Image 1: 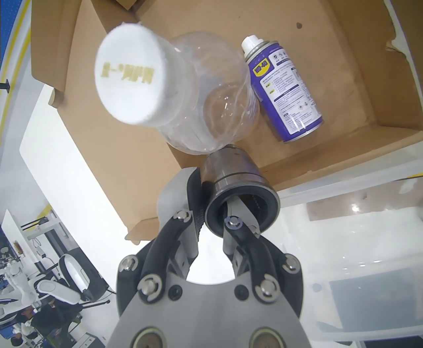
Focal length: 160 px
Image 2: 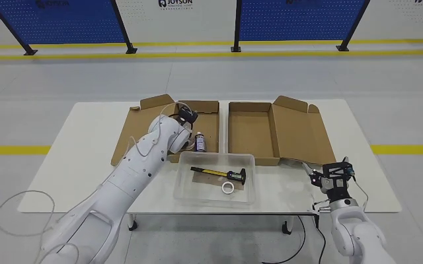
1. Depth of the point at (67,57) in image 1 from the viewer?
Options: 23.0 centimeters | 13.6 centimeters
23.0 centimeters
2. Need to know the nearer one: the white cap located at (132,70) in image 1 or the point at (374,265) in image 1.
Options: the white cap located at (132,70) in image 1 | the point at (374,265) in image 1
the white cap located at (132,70) in image 1
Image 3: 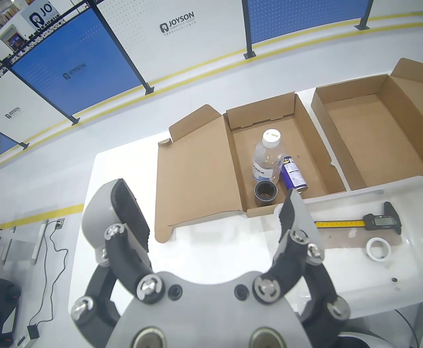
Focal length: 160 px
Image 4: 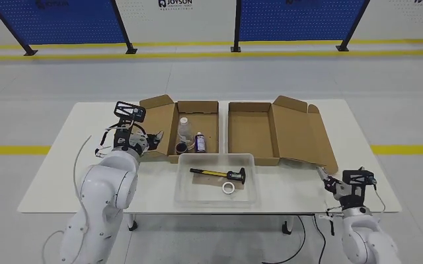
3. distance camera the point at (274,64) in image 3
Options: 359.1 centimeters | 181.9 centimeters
181.9 centimeters
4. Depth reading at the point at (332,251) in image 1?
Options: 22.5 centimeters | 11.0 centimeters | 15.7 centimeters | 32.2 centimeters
22.5 centimeters
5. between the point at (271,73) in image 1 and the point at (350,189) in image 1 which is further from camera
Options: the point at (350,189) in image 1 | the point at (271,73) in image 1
the point at (271,73) in image 1
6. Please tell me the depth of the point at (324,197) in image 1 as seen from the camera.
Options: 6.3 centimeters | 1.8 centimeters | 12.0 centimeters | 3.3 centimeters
12.0 centimeters
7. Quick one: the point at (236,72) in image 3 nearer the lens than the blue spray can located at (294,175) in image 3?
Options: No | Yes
No
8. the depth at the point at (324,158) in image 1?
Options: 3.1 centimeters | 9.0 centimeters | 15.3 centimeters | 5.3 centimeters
15.3 centimeters
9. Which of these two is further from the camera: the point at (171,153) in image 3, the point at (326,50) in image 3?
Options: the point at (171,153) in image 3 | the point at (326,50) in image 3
the point at (326,50) in image 3
